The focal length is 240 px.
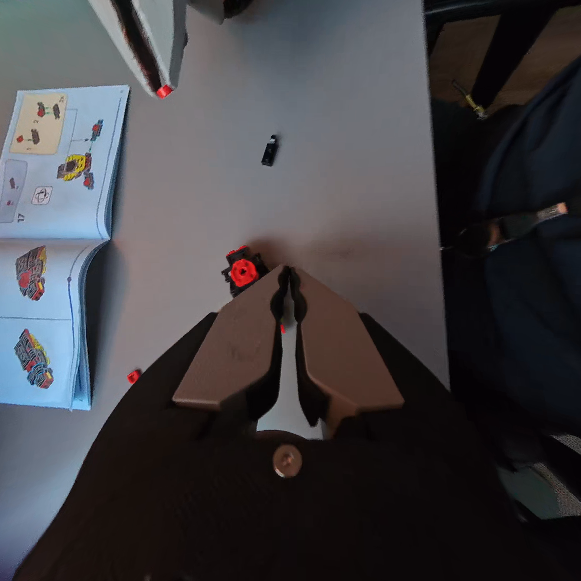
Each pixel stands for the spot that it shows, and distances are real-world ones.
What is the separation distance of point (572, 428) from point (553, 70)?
51.34 inches

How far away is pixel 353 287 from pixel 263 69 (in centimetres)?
19.0

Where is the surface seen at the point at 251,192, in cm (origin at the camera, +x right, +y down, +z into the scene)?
(-3.0, -7.5, 18.7)

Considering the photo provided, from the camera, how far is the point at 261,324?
0.294 feet

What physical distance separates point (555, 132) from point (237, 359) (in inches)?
9.91

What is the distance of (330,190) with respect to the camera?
0.181 m

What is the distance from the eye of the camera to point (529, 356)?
0.603 feet

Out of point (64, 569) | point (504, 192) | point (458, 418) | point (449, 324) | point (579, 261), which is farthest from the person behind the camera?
point (449, 324)

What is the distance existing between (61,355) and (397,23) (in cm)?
35.5

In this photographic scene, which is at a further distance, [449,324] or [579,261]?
[449,324]

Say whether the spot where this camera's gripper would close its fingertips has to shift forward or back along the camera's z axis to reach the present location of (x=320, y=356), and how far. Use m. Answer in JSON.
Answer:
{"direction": "back", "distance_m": 0.075}

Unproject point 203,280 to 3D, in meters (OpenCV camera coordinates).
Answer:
(-0.065, -0.008, 0.182)

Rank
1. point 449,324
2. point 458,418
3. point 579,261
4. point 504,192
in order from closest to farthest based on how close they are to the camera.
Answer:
point 458,418, point 579,261, point 504,192, point 449,324

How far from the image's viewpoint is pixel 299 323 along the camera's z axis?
110mm

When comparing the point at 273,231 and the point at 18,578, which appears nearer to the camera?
the point at 18,578

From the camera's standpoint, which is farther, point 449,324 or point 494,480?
point 449,324

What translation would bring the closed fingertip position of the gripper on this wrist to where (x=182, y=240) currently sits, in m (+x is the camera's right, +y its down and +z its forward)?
(-0.083, -0.024, 0.035)

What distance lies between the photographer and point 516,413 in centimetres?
26.4

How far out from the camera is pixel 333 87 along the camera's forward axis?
0.622ft

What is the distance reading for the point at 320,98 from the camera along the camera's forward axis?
0.623 ft

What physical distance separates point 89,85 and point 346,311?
0.958 ft

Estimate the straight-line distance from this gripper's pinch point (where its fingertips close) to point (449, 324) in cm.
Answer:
19.3

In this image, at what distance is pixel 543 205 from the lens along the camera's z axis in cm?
16.5

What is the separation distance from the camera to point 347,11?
0.196m

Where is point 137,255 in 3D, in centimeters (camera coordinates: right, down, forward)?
(-11.9, -2.7, 18.9)

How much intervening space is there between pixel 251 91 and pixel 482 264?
0.772ft

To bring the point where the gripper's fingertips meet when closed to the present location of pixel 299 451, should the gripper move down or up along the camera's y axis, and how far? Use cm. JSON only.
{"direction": "down", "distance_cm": 4.9}
